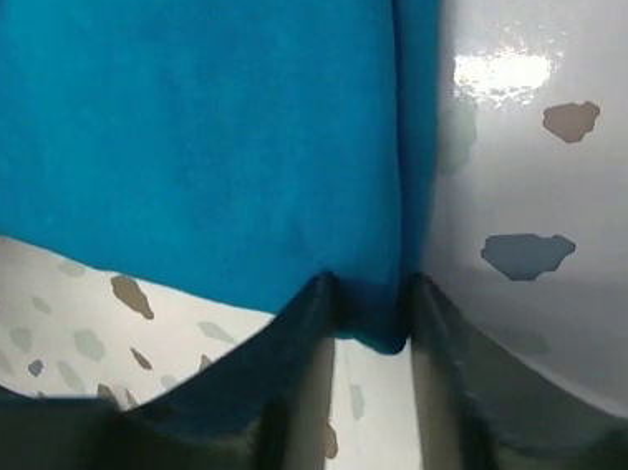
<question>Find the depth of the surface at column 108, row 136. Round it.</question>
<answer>17 cm.</answer>
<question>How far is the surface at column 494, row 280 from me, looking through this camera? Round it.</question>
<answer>14 cm.</answer>
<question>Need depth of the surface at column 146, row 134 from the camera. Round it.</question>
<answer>16 cm.</answer>
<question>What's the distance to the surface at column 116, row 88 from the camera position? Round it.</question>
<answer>16 cm.</answer>
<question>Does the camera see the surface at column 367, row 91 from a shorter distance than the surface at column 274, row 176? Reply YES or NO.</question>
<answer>YES.</answer>
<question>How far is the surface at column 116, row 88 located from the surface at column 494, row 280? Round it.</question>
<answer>10 cm.</answer>
